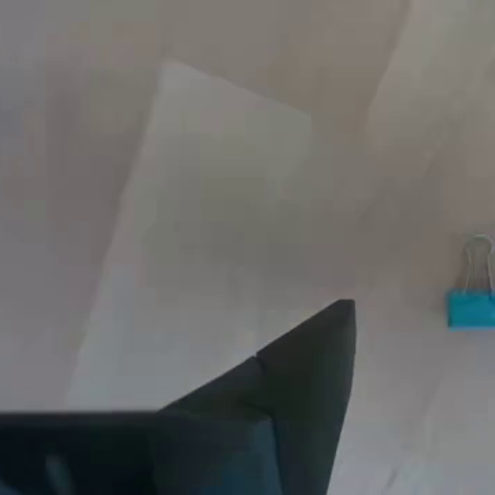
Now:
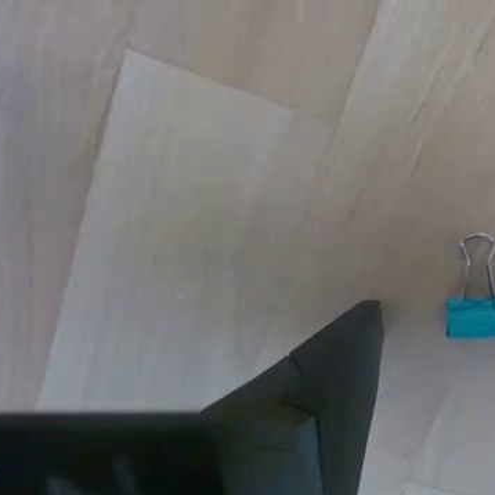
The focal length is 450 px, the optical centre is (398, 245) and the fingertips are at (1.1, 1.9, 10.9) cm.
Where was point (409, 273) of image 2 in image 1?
[413, 269]
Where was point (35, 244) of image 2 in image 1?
[73, 236]
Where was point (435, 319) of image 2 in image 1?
[437, 309]
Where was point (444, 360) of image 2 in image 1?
[444, 346]
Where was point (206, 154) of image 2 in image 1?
[235, 158]
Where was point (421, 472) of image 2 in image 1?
[415, 444]
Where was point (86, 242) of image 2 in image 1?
[120, 236]
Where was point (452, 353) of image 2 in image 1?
[452, 340]
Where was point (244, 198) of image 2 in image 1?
[268, 198]
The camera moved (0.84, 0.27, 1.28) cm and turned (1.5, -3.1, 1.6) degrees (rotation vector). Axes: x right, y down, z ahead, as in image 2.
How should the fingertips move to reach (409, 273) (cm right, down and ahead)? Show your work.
Match in image 1: (413, 269)
Lens distortion: small
Without the rotation = (413, 269) rotated by (-1.5, 3.1, -1.6) degrees = (438, 280)
Shift in x = 438 - 409 = 29 px
Pixels from centre = 438 - 398 = 40 px
Depth = (focal length * move right - pixels from centre * move ahead) / shift = (450 * 0.84 - 40 * 1.28) / 29 = (378 - 51.2) / 29 = 326.8 / 29 = 11.3 cm
Right of the camera = (x - centre x) * depth / focal length = (409 - 398) * 11.3 / 450 = 0.3 cm
Down from the camera = (y - centre y) * depth / focal length = (273 - 245) * 11.3 / 450 = 0.7 cm
From the fingertips = (right, down, depth) - fingertips = (0.3, 0.7, 11.3) - (1.1, 1.9, 10.9) = (-0.8, -1.2, 0.4) cm
Between the fingers? maybe
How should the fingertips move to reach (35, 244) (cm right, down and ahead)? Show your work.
Match in image 1: (73, 236)
Lens distortion: small
Without the rotation = (73, 236) rotated by (-1.5, 3.1, -1.6) degrees = (109, 256)
Shift in x = 109 - 35 = 74 px
Pixels from centre = 109 - 398 = -289 px
Depth = (focal length * move right - pixels from centre * move ahead) / shift = (450 * 0.84 - (-289) * 1.28) / 74 = (378 - (-369.92)) / 74 = 747.92 / 74 = 10.1 cm
Right of the camera: about -8.3 cm
Down from the camera: about 0.0 cm
From the fingertips = (right, down, depth) - fingertips = (-8.3, 0.0, 10.1) - (1.1, 1.9, 10.9) = (-9.4, -1.9, -0.8) cm
Between the fingers? no
